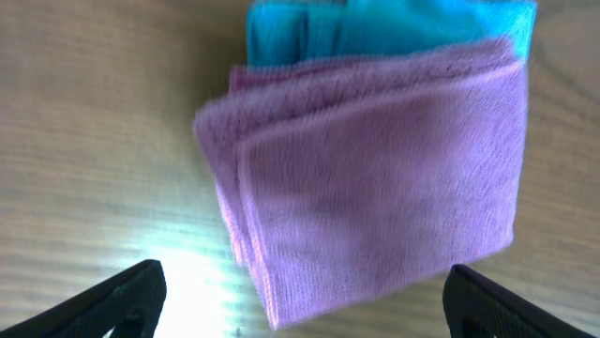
How far apart are the spot at (196, 221) and the spot at (320, 242) in real space, point to point in millimetres? Roughly is fine.
Answer: 80
The spot at (196, 221) or the spot at (425, 122): which one is farther away from the camera?
Answer: spot at (196, 221)
I'm wondering how far the spot at (425, 122) is from the spot at (80, 23). Answer in millimetres. Roughly is fine.
Answer: 180
Next: depth of the spot at (572, 282) minus depth of the spot at (80, 23). Answer in millimetres. Roughly is fine.
Answer: 84
Based on this photo, what's the distance between the spot at (111, 69) and the spot at (572, 282) in millimetres? Roughly is fine.
Answer: 357
Looking at this photo, what's the depth of the spot at (111, 69) in millimetres? Roughly is fine.
Answer: 162
